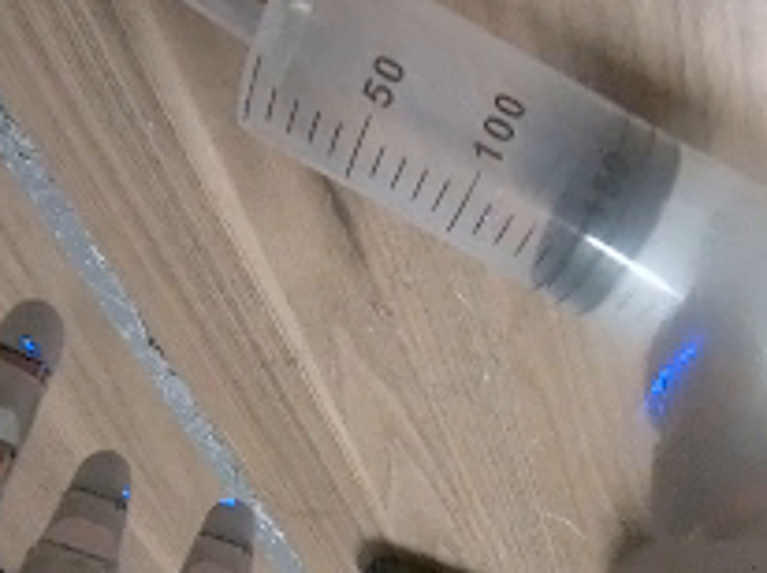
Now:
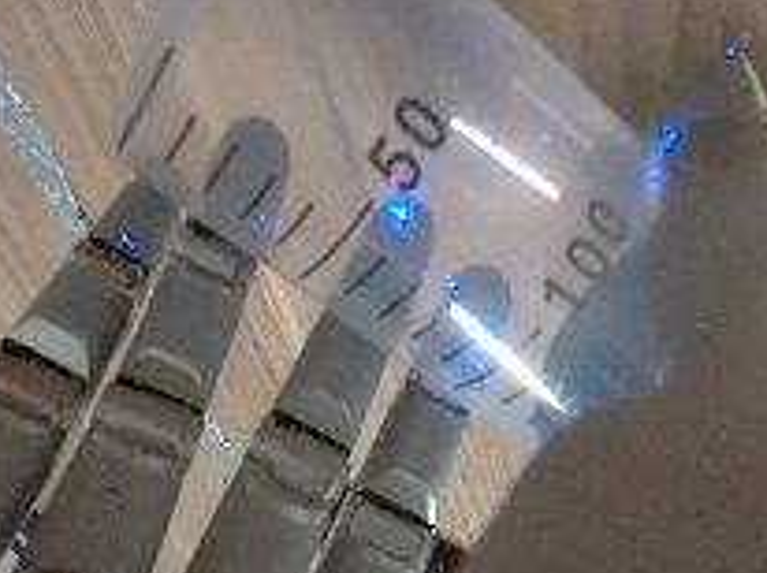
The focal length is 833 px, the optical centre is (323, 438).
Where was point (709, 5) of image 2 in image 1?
[565, 70]
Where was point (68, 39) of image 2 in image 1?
[140, 199]
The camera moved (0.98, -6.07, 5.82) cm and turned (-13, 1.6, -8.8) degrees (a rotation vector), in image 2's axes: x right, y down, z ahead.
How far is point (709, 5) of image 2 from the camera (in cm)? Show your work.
In image 1: (565, 70)
Lens distortion: small, but non-square pixels can throw off triangulation
Estimated depth ≈ 14.3 cm
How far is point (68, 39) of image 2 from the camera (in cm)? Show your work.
In image 1: (140, 199)
Lens distortion: small, but non-square pixels can throw off triangulation
Estimated depth ≈ 22.1 cm
